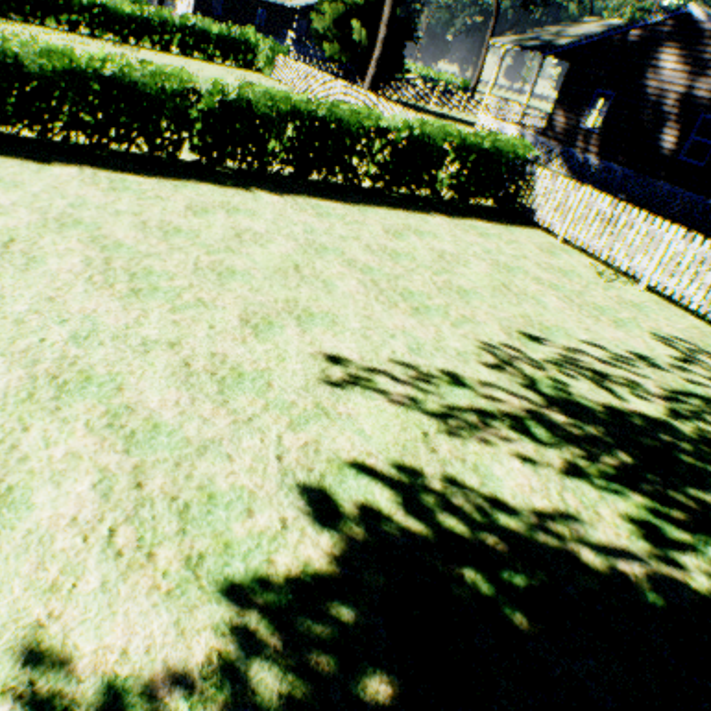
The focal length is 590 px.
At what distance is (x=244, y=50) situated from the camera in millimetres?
34838

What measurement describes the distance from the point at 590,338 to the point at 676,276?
4014mm

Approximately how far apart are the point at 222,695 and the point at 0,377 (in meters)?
3.28

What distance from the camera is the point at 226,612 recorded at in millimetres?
3667

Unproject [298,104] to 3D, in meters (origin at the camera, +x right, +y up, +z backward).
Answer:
(-1.29, 5.44, -12.47)

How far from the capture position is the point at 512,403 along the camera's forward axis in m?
7.13

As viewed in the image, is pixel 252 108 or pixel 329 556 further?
pixel 252 108

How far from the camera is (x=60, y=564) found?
3.55 meters

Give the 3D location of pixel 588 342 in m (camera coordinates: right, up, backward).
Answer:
(3.45, 0.22, -9.54)

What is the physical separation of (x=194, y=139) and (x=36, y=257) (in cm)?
694

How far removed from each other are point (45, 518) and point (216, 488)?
4.09 ft

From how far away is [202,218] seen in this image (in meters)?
9.69

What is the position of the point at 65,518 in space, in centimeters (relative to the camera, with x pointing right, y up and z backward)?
(-198, -110, -384)

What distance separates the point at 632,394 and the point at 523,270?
435cm

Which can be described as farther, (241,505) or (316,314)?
(316,314)

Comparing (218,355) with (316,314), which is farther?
(316,314)

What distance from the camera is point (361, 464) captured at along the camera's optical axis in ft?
17.5

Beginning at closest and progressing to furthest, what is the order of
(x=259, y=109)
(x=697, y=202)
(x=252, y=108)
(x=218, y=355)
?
(x=218, y=355), (x=259, y=109), (x=252, y=108), (x=697, y=202)

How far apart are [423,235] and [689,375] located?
534cm

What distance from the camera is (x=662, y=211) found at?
78.4ft

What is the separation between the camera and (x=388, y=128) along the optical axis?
1417cm

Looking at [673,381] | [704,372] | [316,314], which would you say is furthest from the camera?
[704,372]

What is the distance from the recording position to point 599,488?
6132 mm
